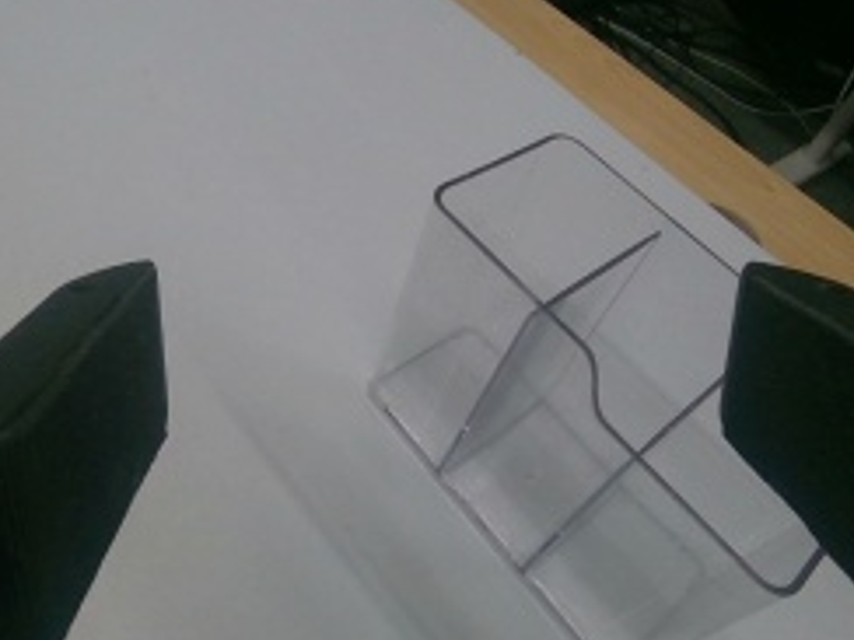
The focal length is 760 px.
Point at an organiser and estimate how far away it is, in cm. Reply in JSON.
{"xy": [547, 386], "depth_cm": 19.8}
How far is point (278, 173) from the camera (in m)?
0.348
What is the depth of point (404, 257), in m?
0.330
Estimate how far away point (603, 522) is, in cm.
20.1
